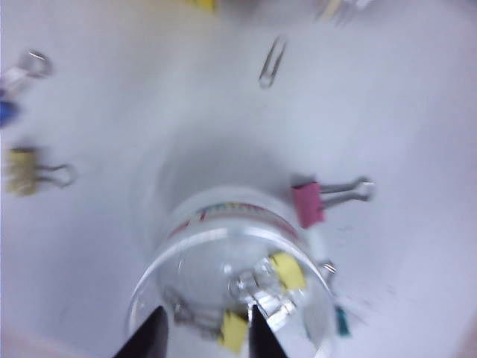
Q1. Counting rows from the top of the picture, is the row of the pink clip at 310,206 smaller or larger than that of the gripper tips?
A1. smaller

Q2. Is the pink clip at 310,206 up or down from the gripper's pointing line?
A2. down

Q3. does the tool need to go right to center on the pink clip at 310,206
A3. yes

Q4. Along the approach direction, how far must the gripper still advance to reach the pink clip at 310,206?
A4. 0.106m

